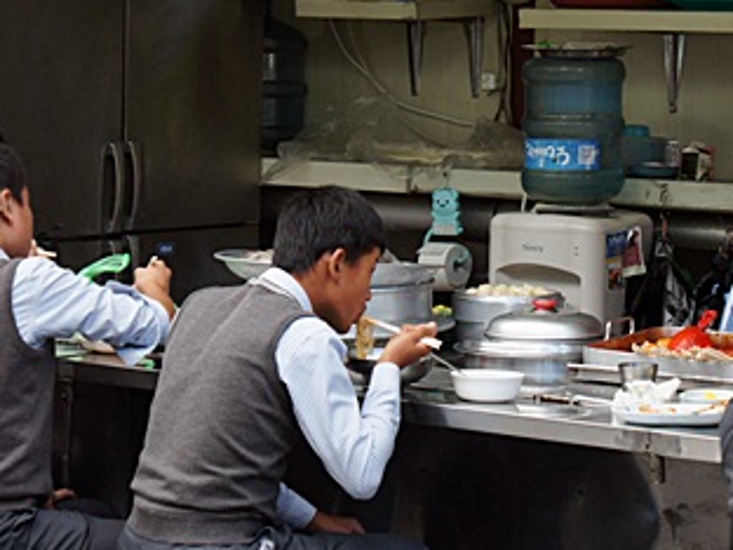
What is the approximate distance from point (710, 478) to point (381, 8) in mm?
3593

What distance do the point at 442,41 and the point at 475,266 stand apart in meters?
0.98

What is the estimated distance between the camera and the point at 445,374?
4715 millimetres

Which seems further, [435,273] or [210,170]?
[210,170]

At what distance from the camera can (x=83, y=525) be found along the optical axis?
14.4ft

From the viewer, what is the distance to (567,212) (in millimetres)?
6919

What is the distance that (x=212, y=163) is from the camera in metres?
8.03

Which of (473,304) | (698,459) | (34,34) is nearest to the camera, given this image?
(698,459)

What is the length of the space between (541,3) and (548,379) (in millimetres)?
3395

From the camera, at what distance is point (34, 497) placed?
4356 mm

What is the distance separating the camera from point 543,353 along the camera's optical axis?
4544 millimetres

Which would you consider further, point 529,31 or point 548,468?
point 529,31

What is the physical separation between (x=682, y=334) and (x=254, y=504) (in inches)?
47.8

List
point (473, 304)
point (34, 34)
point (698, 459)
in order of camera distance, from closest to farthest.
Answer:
point (698, 459) < point (473, 304) < point (34, 34)

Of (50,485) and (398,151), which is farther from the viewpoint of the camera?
(398,151)

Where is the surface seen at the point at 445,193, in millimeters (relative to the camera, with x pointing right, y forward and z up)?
(243, 6357, 250)

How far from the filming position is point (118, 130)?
7.59 meters

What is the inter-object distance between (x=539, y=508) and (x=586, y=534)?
0.43ft

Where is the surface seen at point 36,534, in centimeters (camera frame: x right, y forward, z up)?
(-69, 432, -54)

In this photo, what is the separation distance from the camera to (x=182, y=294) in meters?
8.02

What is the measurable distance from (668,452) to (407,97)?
4293 millimetres

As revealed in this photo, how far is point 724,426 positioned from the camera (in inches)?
141

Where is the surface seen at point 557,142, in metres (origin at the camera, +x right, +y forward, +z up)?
(0.63, 6.80, 0.44)
